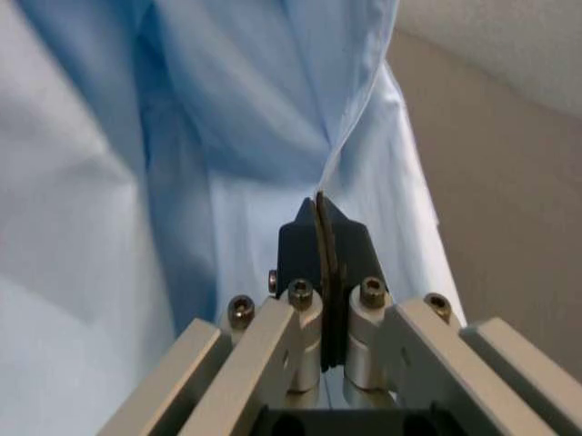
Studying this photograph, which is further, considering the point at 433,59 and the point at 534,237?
the point at 433,59

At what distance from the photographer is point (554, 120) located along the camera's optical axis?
32.6 centimetres

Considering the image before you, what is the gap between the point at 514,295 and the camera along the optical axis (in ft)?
0.698

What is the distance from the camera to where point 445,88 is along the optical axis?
329mm

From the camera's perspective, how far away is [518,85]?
0.341m

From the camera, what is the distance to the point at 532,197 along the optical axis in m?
0.267

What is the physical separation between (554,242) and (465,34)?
0.203 m

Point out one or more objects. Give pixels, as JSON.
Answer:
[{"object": "cloth", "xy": [272, 135]}]

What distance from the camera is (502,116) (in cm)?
31.9

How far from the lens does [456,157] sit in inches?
11.04

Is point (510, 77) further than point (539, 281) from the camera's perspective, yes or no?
Yes

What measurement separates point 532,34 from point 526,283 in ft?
0.738

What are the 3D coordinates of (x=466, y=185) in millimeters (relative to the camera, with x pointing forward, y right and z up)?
(265, 160, 23)

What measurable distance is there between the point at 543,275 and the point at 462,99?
0.165 meters

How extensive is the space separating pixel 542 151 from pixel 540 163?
0.052 ft

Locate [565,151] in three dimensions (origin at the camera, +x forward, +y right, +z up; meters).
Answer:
(0.303, 0.287, 0.054)

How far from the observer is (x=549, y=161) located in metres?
0.294
